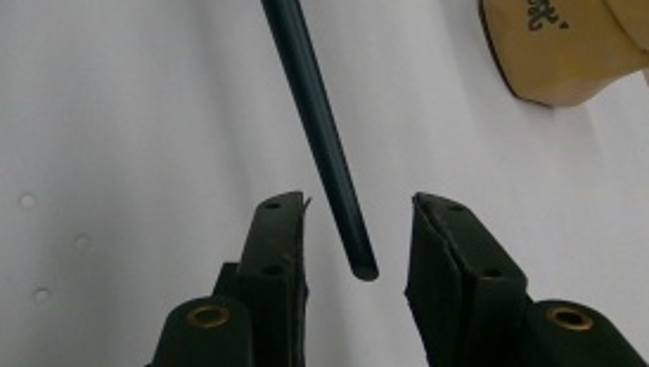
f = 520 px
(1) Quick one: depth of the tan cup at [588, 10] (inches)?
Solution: Around 9.4 in
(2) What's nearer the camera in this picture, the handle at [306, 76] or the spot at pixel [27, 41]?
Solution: The handle at [306, 76]
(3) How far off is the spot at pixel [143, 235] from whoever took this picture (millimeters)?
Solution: Around 129 mm
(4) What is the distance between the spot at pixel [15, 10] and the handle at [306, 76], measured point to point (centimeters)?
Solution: Around 8.4 cm
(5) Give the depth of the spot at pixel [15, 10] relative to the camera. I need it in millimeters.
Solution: Around 130 mm
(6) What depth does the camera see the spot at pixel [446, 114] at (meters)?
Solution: Around 0.230 m
